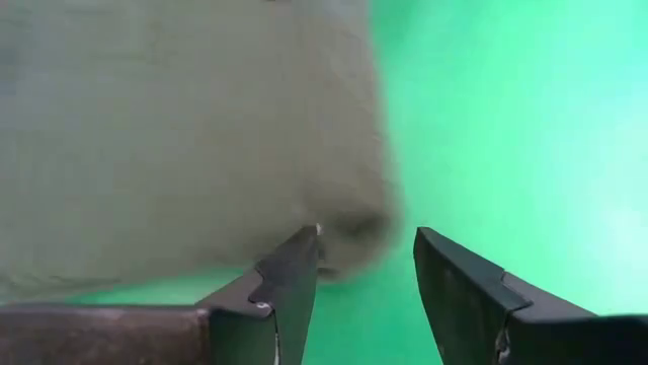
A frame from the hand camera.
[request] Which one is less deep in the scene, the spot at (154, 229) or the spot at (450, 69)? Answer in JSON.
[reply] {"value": "spot at (154, 229)"}
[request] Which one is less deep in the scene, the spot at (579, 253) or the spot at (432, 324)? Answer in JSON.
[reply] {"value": "spot at (432, 324)"}
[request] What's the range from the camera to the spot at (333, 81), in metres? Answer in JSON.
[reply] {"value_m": 0.149}
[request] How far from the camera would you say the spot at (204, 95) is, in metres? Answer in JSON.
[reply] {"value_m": 0.145}
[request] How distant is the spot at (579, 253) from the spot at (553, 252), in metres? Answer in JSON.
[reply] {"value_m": 0.010}
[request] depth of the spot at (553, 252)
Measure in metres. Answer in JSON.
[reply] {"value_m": 0.128}
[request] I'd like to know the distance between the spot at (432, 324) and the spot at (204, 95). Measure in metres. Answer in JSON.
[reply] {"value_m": 0.127}
